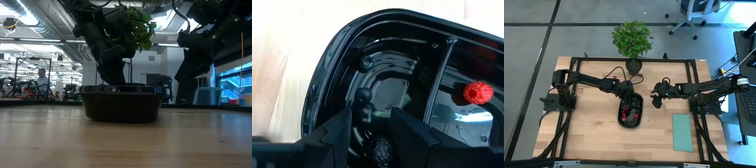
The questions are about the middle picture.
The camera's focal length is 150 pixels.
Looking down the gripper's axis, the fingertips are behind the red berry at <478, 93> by 1.7 inches.
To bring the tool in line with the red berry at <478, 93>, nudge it right.
